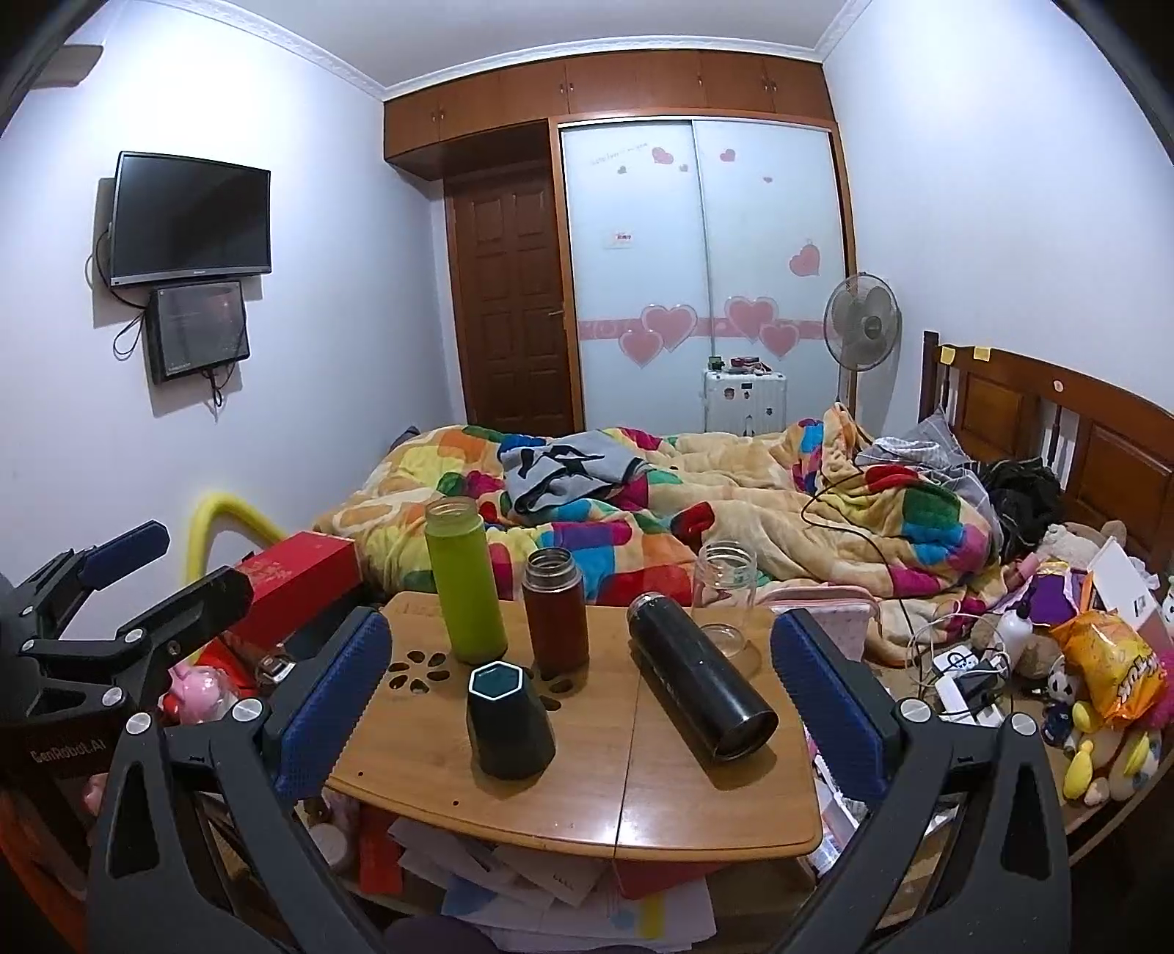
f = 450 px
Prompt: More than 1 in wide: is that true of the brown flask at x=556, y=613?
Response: yes

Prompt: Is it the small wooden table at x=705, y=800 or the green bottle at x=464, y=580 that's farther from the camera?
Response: the green bottle

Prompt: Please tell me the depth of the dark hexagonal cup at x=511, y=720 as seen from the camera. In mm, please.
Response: 316 mm

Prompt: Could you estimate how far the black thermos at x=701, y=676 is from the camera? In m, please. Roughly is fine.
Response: 0.36 m

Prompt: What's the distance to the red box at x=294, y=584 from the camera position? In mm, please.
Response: 647 mm

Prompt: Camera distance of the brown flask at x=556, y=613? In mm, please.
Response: 430 mm

